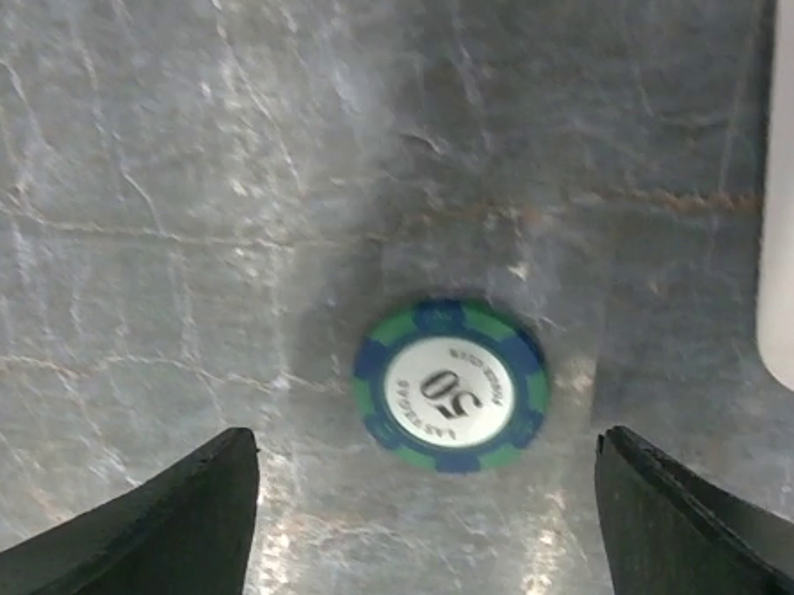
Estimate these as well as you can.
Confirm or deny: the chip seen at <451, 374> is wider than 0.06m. nope
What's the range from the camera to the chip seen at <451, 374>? 6.1in
